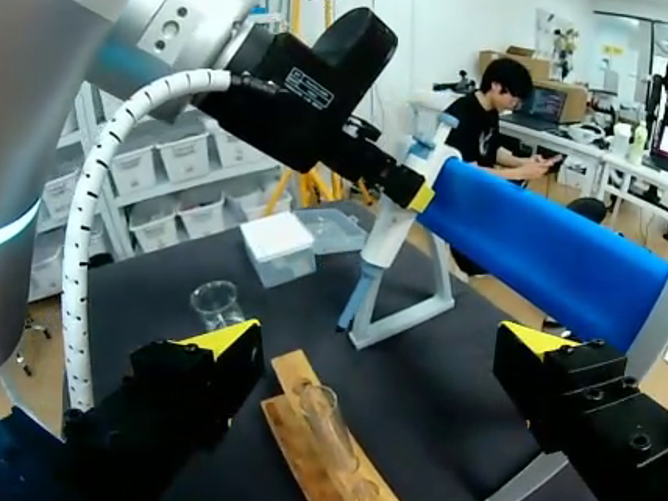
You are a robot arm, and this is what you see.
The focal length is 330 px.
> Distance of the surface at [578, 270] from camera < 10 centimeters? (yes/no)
no
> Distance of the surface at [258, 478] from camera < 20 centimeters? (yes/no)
no
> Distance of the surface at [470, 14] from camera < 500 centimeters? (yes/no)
yes
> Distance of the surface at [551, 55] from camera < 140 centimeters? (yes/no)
no
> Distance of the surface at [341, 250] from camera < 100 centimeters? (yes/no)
yes
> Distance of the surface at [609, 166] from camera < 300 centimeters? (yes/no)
yes
